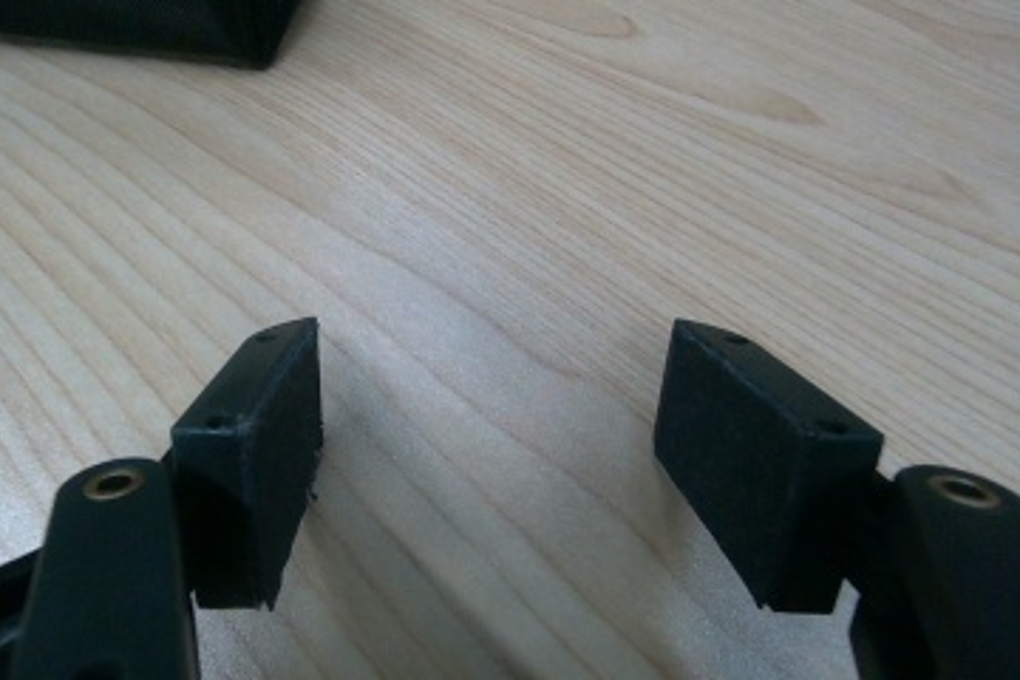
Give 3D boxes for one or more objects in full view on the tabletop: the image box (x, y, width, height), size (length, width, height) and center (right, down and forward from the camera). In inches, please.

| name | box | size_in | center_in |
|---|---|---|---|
| black plastic object | [654, 320, 230, 292] | [1.6, 0.5, 1.4] | [1.3, 0.7, 3.6] |

